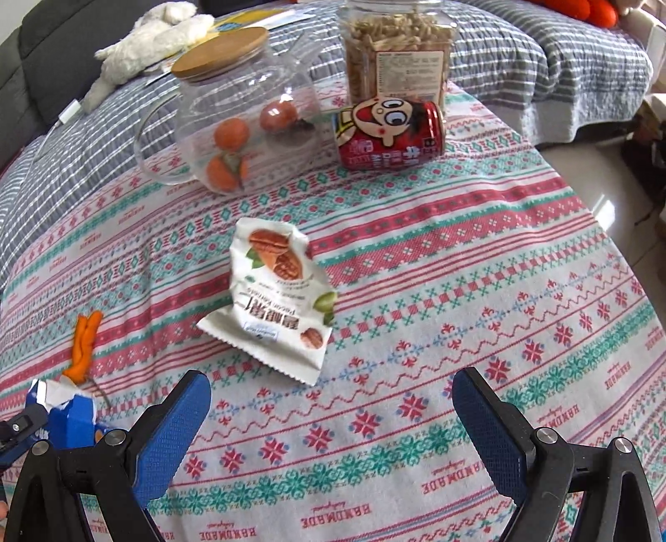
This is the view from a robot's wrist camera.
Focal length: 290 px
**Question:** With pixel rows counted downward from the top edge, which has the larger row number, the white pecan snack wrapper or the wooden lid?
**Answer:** The white pecan snack wrapper

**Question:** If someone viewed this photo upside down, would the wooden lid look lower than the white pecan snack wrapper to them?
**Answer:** Yes

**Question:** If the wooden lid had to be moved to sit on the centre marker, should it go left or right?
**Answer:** Right

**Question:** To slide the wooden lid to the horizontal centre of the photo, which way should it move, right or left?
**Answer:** Right

